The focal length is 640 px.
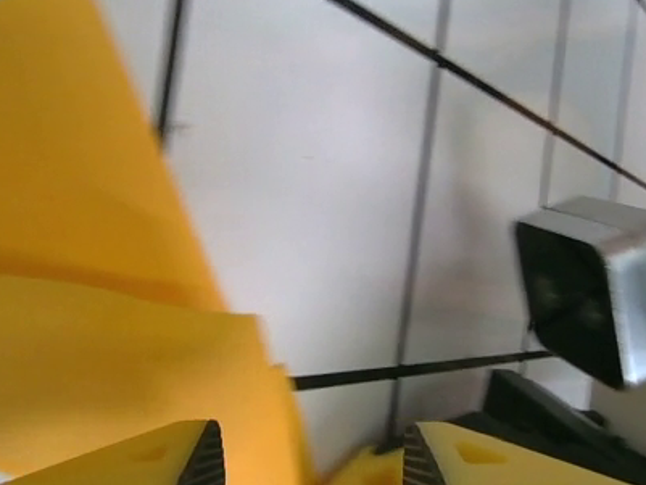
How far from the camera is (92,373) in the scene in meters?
0.117

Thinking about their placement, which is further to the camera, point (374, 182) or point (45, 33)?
point (374, 182)

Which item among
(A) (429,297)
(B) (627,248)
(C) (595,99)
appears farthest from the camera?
(C) (595,99)

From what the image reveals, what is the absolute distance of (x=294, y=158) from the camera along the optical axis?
6.16 inches

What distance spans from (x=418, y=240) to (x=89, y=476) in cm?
14.6

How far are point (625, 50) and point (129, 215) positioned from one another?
0.326 m

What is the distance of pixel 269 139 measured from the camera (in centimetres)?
14.9

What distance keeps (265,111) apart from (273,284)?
0.041 metres

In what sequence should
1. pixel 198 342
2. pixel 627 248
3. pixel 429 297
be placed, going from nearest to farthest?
pixel 198 342 → pixel 627 248 → pixel 429 297

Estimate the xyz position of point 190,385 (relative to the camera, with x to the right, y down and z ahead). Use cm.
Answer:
(-2.7, 3.0, 13.2)

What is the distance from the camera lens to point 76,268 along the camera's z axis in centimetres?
11.5

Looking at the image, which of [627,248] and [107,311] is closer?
[107,311]

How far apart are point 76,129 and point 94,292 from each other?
3.0 centimetres

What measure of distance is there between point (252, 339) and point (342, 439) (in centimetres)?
5.7

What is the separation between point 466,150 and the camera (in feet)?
0.731

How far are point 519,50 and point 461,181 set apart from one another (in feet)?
0.219

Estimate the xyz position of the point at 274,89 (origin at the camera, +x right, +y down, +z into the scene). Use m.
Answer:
(-0.011, -0.036, 0.149)

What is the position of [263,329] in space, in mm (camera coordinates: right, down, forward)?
(-14, 21, 152)

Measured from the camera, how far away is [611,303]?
0.159m

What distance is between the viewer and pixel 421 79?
19.7cm

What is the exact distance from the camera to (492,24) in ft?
0.750

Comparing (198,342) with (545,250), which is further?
(545,250)

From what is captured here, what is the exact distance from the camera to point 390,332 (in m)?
0.197
